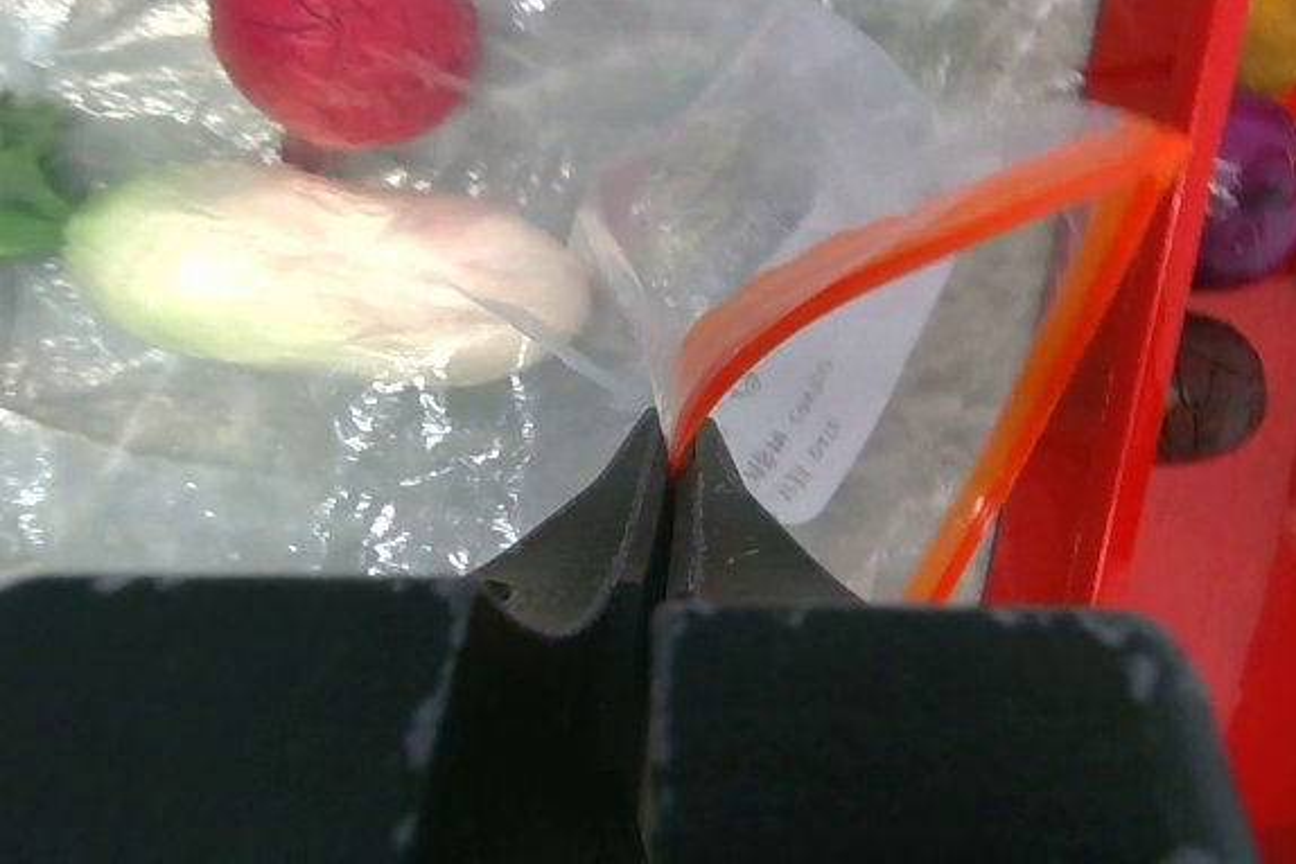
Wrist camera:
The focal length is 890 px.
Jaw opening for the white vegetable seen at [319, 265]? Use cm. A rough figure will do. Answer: Probably around 5 cm.
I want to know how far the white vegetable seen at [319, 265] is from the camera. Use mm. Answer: The white vegetable seen at [319, 265] sits about 238 mm away.
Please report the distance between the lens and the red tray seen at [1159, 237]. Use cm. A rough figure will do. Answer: That's 28 cm.
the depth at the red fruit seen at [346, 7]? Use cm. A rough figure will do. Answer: It's 22 cm away.
